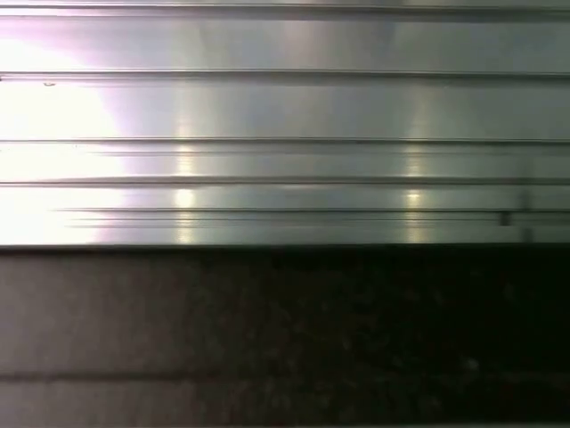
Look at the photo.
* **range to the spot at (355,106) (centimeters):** 20
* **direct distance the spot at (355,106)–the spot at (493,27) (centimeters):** 9
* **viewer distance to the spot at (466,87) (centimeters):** 20
